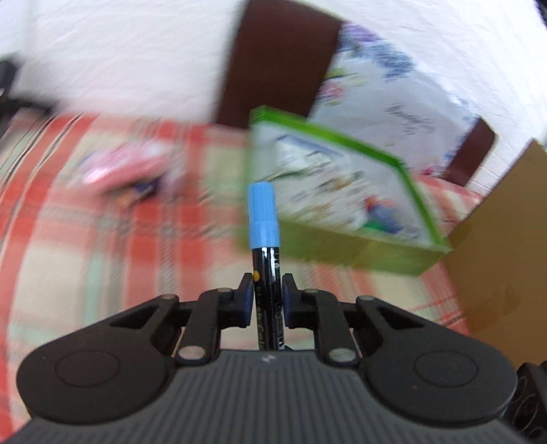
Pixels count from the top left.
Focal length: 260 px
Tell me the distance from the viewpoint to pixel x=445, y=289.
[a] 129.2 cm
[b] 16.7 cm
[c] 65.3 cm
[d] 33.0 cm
d

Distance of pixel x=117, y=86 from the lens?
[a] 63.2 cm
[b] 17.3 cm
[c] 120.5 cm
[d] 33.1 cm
d

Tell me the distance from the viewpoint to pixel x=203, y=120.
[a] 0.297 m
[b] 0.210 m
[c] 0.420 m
c

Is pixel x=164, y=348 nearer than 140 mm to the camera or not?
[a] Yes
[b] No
a

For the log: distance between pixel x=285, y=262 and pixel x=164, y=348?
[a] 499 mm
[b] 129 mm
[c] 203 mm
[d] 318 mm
c

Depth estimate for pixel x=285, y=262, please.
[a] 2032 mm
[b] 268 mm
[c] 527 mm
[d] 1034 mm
b

